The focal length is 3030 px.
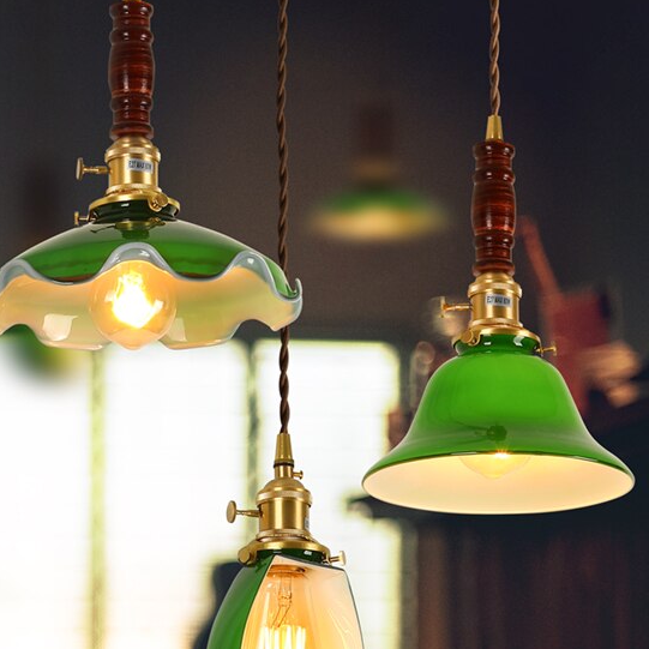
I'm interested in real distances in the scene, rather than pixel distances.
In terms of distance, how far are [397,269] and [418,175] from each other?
0.95 ft

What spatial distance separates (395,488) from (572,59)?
14.0 ft

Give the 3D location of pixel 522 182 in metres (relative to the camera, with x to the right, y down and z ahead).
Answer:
(0.56, -0.40, 8.57)

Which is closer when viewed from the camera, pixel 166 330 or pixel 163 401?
pixel 166 330

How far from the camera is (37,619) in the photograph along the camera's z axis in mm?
8112

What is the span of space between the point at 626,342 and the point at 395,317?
643 millimetres

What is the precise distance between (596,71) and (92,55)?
56.6 inches

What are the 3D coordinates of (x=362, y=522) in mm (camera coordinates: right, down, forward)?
(104, 537, 8225)

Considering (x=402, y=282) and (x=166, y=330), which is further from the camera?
(x=402, y=282)

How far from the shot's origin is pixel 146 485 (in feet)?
27.0

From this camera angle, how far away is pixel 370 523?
823 cm

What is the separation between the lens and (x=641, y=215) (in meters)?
8.53

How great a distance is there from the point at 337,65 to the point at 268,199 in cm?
45

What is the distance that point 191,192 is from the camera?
28.0ft

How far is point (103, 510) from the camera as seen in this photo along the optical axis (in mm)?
8200

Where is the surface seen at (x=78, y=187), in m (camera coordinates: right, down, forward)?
(-0.69, -0.38, 8.52)

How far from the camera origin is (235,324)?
173 inches

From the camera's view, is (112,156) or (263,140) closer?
(112,156)

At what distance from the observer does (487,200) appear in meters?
4.51

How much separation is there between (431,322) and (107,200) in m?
4.56

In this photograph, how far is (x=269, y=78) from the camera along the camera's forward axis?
8698 mm
